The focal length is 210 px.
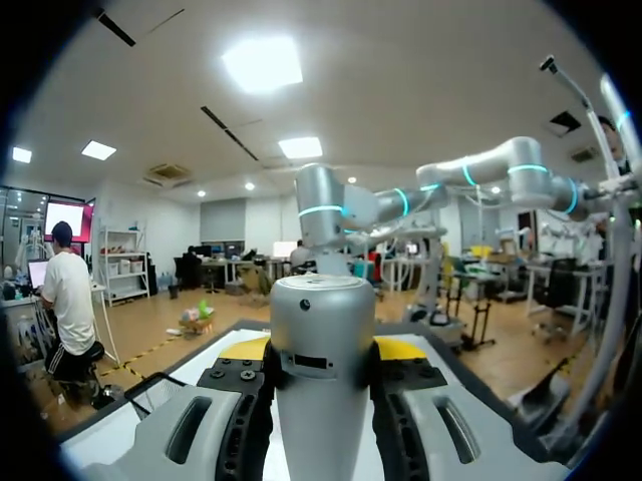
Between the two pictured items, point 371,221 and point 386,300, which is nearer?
point 371,221

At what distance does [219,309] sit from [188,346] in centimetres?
151.4

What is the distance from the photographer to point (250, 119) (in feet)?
7.086

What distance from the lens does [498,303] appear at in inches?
109.98

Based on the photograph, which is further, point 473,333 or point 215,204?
point 215,204

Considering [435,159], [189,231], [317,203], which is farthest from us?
[189,231]

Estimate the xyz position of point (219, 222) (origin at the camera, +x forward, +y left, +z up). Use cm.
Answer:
(519.1, 287.9, 68.1)

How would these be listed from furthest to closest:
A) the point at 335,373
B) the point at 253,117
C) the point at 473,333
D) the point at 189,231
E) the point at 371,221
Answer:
the point at 189,231 → the point at 253,117 → the point at 473,333 → the point at 371,221 → the point at 335,373

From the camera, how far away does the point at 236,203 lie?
5196mm

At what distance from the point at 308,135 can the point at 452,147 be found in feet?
7.591

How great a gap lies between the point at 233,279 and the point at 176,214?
94.49 inches

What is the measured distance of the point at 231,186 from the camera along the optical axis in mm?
4539

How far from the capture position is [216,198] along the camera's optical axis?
517.6 centimetres

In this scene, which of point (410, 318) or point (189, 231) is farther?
point (189, 231)

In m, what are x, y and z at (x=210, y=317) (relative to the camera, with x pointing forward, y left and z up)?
(2.326, 1.481, -0.882)

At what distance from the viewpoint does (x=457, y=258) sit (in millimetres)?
2041

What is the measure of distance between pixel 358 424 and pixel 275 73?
2.164 metres

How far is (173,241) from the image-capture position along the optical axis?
4530mm

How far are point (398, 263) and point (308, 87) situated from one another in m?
4.050

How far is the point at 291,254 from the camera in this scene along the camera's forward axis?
13.992 feet

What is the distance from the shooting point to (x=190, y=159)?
2.899 meters

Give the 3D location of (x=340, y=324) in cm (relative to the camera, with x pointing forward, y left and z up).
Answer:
(7.8, -0.6, -2.9)

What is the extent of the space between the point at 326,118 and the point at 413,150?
5.383 ft
